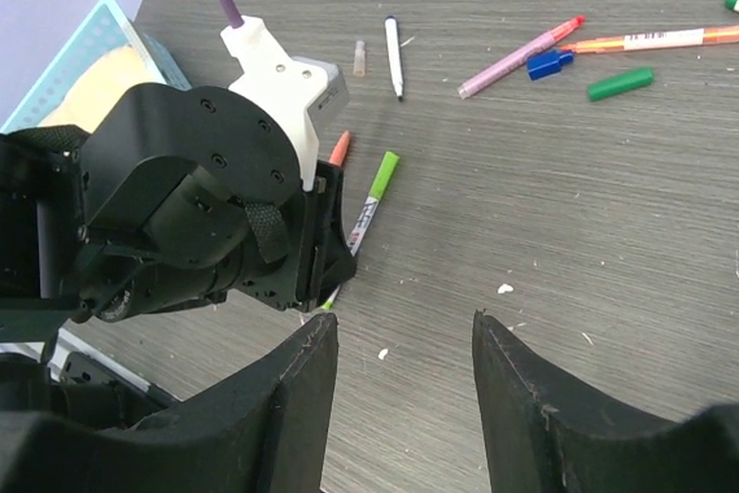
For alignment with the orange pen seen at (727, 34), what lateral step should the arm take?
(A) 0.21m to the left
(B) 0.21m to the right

(B)

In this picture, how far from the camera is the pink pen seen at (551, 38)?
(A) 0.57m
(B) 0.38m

(B)

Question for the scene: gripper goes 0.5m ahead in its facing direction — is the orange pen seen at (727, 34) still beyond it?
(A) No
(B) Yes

(A)

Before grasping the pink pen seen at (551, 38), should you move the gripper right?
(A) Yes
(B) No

(A)

